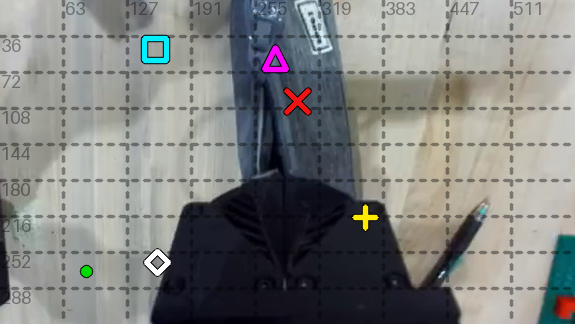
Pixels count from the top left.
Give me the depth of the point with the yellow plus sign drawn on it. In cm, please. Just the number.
14.2
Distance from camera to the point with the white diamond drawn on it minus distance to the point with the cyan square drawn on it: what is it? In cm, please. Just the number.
5.9
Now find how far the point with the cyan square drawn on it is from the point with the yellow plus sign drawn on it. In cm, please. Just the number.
24.0
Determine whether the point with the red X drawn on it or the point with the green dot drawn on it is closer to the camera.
point with the red X drawn on it
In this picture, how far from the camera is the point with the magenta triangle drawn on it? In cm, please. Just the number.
20.3
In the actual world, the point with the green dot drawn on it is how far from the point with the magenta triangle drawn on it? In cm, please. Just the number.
31.0
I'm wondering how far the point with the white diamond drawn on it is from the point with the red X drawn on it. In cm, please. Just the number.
23.9
